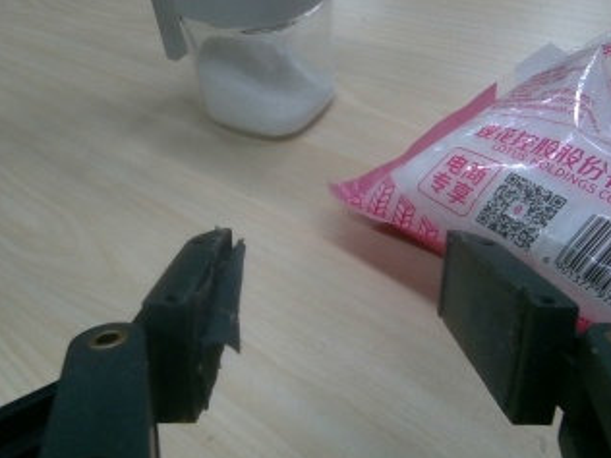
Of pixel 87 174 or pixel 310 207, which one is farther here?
pixel 87 174

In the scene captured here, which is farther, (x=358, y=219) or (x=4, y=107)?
(x=4, y=107)

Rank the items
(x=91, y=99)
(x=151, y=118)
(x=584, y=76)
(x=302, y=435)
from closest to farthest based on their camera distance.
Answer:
1. (x=302, y=435)
2. (x=584, y=76)
3. (x=151, y=118)
4. (x=91, y=99)

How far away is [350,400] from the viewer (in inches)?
5.91

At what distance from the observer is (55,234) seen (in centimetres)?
21.7

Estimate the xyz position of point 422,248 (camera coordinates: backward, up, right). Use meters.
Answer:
(-0.191, -0.009, 0.053)

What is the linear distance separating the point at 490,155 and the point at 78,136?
0.25 m

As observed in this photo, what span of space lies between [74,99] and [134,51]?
74 mm

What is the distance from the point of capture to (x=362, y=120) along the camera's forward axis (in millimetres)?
258

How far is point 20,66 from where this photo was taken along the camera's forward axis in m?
0.35

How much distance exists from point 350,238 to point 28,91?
0.29 m

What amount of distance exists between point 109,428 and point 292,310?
13.7 centimetres

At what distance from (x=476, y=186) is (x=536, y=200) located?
0.83 inches

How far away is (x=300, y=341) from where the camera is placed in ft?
0.55

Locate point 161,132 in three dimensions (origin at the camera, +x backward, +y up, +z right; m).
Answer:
(-0.269, 0.062, -0.093)

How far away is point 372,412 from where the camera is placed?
0.15 meters

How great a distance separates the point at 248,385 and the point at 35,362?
3.59 inches

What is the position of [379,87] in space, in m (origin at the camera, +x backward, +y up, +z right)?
(-0.280, 0.094, 0.049)

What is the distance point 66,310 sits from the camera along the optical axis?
0.611ft

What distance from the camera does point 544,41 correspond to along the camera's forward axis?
0.986 feet

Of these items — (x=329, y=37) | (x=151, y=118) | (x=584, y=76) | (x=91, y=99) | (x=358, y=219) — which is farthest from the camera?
(x=91, y=99)

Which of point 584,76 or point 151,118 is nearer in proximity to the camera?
point 584,76

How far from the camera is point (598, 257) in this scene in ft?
0.42
